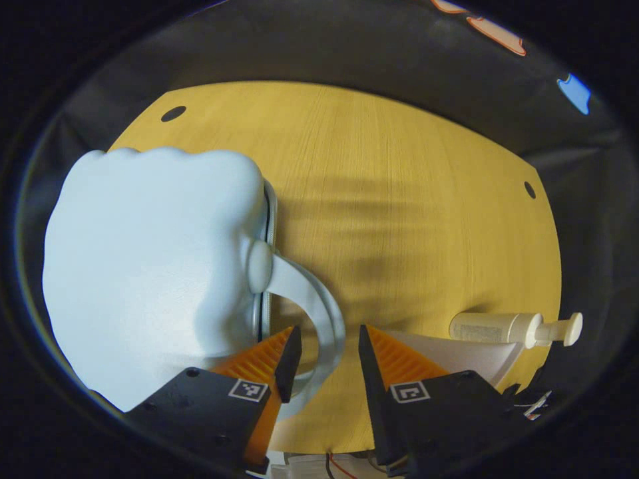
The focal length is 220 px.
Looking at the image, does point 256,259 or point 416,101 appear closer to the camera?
point 256,259

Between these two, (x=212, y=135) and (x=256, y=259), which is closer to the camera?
(x=256, y=259)

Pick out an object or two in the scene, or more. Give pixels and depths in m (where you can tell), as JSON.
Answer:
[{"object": "cream pump bottle", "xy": [515, 328]}, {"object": "wooden table", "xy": [413, 199], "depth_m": 0.263}]

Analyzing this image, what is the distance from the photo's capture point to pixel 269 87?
0.314 m

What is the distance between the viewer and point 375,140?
0.289m

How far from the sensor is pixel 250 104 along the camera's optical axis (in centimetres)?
29.7

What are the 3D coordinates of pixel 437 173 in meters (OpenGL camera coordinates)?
(0.184, 0.120, -0.283)

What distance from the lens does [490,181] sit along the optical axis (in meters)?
0.297

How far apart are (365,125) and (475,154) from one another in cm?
24.1

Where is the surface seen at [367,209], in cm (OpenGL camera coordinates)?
(5.8, 4.1, -25.2)

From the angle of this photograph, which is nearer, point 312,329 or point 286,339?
point 286,339

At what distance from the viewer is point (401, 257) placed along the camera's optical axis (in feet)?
0.783

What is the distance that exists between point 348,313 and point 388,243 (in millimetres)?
103

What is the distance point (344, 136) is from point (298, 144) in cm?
7.3

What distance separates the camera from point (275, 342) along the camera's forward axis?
0.108 meters

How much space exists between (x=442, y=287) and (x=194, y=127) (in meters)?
0.481

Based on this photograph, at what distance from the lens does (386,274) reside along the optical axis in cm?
23.1

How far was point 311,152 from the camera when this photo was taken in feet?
0.893
